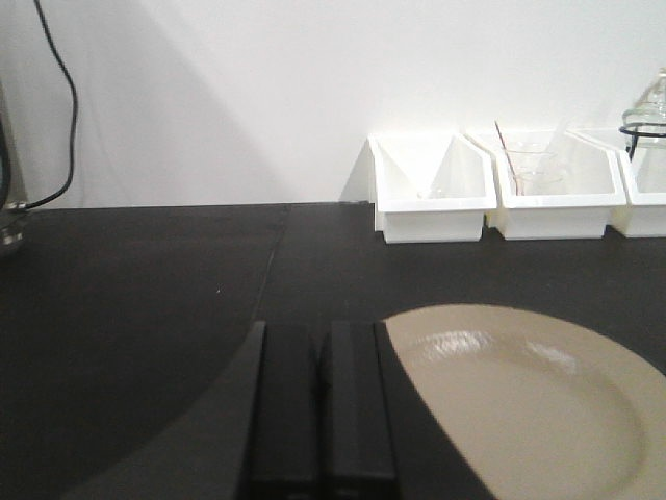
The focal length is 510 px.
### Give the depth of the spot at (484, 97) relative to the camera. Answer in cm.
84.5 cm

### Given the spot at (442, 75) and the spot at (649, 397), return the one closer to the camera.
The spot at (649, 397)

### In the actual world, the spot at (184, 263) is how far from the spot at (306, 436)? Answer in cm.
63.0 cm

